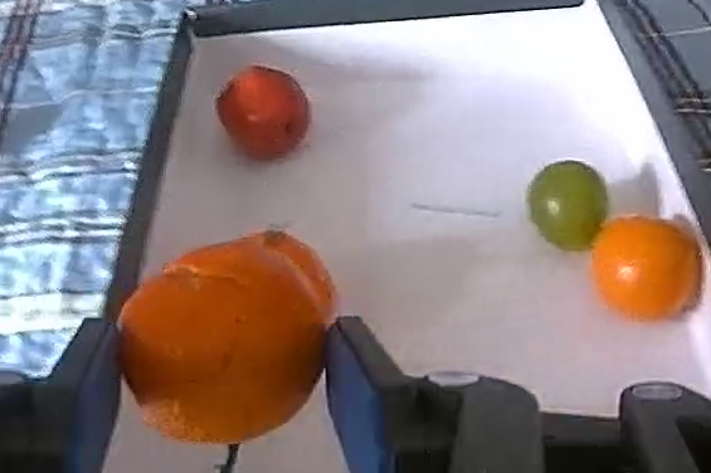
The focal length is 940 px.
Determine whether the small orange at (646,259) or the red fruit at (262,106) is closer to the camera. small orange
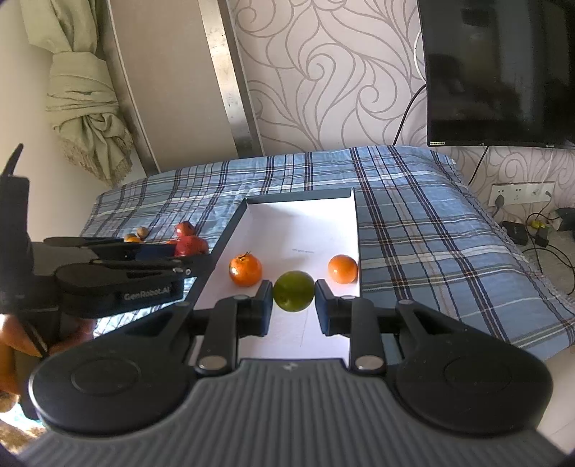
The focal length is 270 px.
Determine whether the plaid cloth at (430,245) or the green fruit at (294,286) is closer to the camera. green fruit
